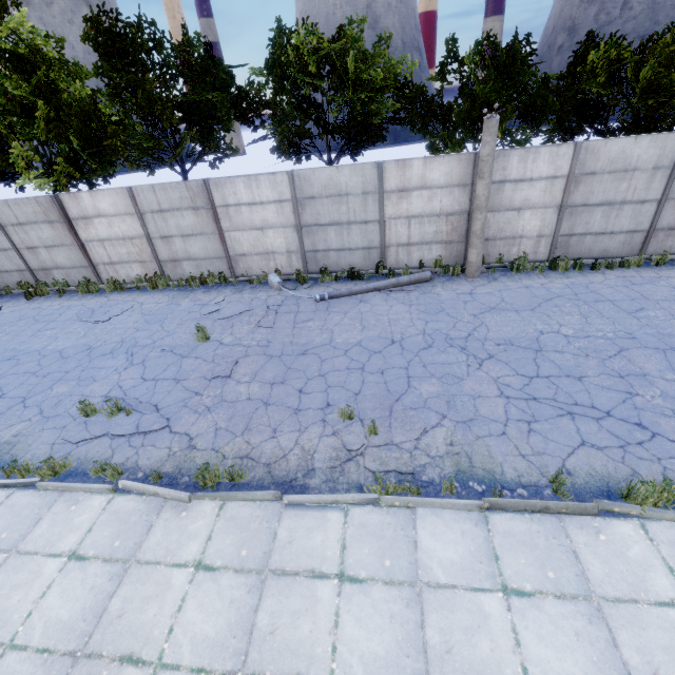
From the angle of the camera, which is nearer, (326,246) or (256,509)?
(256,509)

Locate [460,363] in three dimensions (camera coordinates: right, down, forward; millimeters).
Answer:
(2839, 597, 7797)

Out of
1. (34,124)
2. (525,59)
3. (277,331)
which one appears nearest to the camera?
(277,331)

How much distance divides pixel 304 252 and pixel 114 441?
8675mm

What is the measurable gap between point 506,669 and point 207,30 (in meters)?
105

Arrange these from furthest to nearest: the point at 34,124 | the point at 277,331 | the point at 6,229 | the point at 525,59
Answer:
the point at 34,124
the point at 6,229
the point at 525,59
the point at 277,331

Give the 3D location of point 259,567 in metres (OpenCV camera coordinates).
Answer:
(-1.05, 3.12, 4.57)

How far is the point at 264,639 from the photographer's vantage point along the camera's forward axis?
12.9 feet

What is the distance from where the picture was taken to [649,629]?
3.67 meters

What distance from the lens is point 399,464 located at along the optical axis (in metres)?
5.66

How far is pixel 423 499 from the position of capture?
500 centimetres

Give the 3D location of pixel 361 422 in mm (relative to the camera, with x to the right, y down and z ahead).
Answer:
(462, 1654, 6574)

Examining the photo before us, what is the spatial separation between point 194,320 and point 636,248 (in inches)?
591

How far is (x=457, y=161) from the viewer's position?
10727mm

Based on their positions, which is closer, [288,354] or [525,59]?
[288,354]

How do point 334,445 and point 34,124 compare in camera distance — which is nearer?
point 334,445

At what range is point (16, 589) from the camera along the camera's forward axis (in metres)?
4.66

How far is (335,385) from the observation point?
758cm

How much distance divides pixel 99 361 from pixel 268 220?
7069 millimetres

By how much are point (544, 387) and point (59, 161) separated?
2057 cm

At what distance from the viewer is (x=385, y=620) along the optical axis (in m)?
3.96

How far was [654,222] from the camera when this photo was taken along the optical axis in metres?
11.0

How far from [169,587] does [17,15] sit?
19805mm
